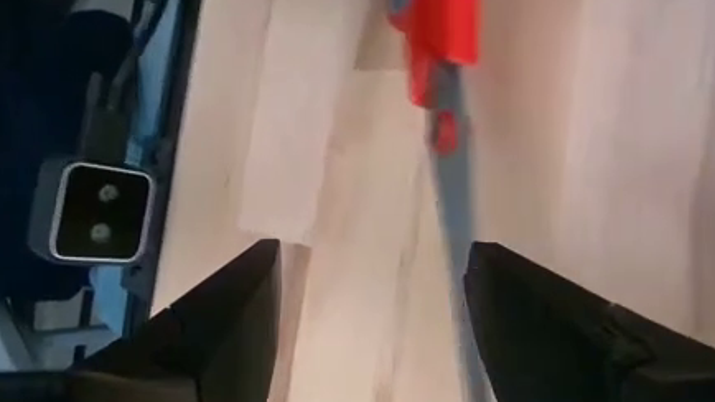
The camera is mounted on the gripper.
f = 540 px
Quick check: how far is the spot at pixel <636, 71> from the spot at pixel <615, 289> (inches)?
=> 2.3 in.
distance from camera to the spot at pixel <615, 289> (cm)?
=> 14.8 cm.
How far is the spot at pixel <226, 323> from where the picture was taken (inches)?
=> 2.7 in.
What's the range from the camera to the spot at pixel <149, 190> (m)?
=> 0.247 m.
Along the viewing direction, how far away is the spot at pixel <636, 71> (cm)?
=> 14.8 cm.
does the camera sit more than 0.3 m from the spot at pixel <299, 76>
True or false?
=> False.
